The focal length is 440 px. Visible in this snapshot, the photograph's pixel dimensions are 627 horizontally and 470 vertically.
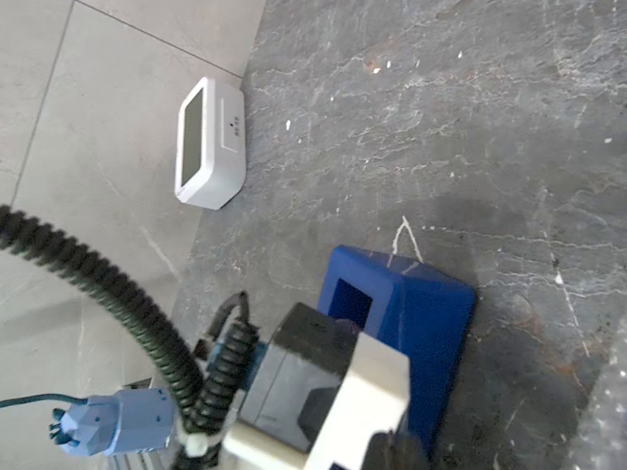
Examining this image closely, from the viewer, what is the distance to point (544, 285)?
210 millimetres

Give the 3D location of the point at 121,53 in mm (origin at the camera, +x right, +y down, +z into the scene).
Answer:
(-232, -213, 598)

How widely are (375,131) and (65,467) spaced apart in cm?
65.1

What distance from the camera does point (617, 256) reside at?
0.182 m

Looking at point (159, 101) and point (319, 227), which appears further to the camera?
point (159, 101)

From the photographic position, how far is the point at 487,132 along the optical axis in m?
0.252

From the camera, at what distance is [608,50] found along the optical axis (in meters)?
0.198

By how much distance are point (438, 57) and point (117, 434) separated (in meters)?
0.460

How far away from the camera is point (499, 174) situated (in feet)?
0.790

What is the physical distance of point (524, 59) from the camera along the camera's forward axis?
23.8 cm

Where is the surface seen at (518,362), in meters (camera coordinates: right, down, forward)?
(0.105, 0.061, 0.216)

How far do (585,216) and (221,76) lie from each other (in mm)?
561

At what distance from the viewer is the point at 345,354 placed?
136 millimetres

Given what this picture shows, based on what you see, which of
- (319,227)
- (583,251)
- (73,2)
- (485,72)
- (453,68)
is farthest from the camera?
(73,2)

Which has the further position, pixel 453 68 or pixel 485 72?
pixel 453 68

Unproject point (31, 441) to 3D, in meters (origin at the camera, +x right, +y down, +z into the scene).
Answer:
(-0.355, 0.247, 0.683)

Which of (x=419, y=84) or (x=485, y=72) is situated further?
(x=419, y=84)

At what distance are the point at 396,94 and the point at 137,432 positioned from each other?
1.385 ft

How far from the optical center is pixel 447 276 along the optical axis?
0.249m

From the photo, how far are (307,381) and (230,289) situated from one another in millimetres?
369

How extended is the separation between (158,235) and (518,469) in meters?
0.583

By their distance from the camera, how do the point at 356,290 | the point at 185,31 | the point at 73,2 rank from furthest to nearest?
the point at 185,31 > the point at 73,2 > the point at 356,290

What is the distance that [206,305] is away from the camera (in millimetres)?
535
